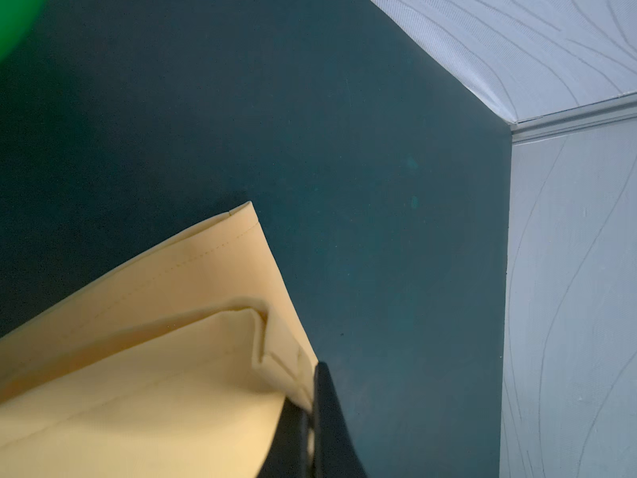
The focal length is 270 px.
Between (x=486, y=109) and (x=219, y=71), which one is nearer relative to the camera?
(x=219, y=71)

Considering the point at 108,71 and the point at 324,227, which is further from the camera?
the point at 324,227

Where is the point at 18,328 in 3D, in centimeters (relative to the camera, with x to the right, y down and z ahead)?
(-14.2, 3.9, 12.1)

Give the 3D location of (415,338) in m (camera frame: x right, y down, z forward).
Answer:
(0.108, 0.104, 0.308)

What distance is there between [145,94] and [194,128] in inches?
1.18

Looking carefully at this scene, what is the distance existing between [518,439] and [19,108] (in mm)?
709

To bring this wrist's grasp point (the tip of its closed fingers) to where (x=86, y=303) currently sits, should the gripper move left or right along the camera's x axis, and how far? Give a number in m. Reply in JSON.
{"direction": "left", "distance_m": 0.116}

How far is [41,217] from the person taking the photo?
4.93 inches

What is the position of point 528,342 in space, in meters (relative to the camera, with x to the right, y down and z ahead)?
(0.357, 0.165, 0.476)

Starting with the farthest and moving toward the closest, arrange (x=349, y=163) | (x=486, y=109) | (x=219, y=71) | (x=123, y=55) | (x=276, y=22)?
(x=486, y=109)
(x=349, y=163)
(x=276, y=22)
(x=219, y=71)
(x=123, y=55)

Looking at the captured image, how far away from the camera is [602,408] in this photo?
0.417 meters

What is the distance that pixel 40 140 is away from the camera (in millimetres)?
124

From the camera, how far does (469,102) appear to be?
0.375m

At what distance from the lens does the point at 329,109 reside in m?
0.229

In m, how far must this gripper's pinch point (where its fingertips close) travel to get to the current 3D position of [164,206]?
0.126

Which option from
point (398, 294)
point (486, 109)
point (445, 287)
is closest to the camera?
point (398, 294)

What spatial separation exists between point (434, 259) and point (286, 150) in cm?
22.1

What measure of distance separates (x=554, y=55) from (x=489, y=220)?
0.205 meters

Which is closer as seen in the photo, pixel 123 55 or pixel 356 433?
pixel 123 55

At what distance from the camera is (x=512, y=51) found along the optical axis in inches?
13.24

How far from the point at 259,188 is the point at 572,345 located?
0.540 m

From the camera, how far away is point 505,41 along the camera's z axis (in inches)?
12.59

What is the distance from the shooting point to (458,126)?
357 mm

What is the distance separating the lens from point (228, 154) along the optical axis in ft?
0.585

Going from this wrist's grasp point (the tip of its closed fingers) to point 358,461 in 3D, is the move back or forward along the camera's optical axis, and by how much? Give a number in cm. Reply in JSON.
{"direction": "back", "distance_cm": 3.5}

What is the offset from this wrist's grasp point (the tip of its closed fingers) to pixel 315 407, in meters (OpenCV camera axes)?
(0.004, -0.005, -0.020)

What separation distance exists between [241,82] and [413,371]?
1.025 feet
